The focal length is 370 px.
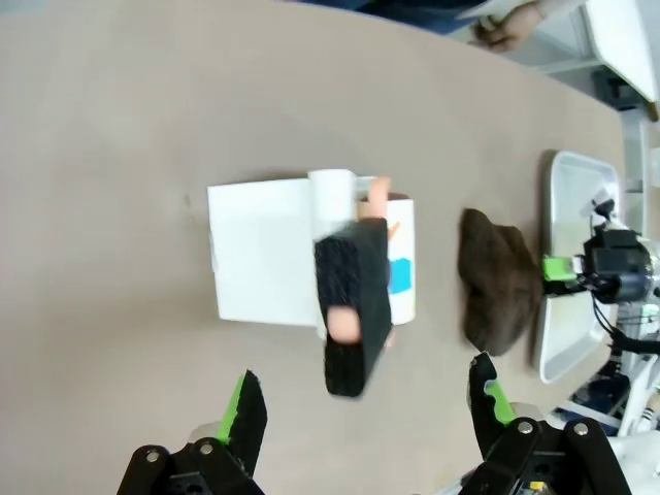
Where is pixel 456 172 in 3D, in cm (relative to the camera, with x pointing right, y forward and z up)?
(13.7, 38.5, 8.7)

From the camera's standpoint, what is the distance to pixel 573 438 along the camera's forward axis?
0.077 meters

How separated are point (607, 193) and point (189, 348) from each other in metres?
0.515

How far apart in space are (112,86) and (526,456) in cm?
30.6

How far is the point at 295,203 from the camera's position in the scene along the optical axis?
0.241 meters

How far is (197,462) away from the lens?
8.5 cm

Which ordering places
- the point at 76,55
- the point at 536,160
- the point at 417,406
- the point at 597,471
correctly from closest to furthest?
1. the point at 597,471
2. the point at 76,55
3. the point at 417,406
4. the point at 536,160

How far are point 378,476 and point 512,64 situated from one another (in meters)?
0.554

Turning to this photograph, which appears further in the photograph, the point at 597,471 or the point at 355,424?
the point at 355,424

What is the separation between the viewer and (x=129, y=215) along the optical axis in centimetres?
24.2

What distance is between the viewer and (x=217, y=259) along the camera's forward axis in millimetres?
272

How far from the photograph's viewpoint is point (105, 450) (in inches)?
9.58

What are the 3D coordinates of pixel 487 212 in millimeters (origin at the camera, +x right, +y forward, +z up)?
(187, 417, 48)

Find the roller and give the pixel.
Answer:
(356, 279)

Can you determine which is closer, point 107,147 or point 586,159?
point 107,147

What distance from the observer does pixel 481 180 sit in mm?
406

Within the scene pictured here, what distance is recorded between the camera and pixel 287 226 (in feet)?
0.806

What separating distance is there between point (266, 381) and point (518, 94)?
1.520 feet
